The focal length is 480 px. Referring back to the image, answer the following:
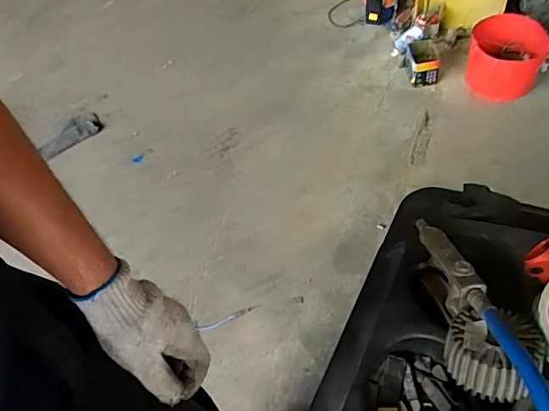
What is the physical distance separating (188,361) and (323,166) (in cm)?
130.7

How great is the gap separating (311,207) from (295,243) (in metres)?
0.16

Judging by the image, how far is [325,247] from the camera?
1.50 meters

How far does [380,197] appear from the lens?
61.77 inches

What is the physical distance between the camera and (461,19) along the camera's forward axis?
2.31m

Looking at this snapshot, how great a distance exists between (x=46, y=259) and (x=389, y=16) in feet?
6.33

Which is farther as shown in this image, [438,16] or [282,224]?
[438,16]

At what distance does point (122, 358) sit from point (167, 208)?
1281 millimetres

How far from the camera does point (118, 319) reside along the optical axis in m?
0.43

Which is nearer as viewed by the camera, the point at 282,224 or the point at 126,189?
the point at 282,224

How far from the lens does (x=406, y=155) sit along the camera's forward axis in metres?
1.66

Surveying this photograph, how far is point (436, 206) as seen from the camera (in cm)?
53.7

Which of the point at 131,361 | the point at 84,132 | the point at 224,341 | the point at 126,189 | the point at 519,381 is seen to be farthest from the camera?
the point at 84,132

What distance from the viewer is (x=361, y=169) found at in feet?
5.55

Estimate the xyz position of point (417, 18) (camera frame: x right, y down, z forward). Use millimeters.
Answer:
(570, -745, 1880)

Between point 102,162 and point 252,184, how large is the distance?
64.3cm

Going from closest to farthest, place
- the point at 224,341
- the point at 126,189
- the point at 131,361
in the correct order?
the point at 131,361, the point at 224,341, the point at 126,189

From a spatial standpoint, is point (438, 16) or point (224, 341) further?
point (438, 16)

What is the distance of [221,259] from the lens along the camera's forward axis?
4.955ft

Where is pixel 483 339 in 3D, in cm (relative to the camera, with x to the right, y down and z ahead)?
(16.3, 10.5, 36.5)

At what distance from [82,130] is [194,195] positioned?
62.6 centimetres

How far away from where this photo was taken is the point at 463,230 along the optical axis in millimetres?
491

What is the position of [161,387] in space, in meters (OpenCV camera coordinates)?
(-0.105, 0.171, 0.457)
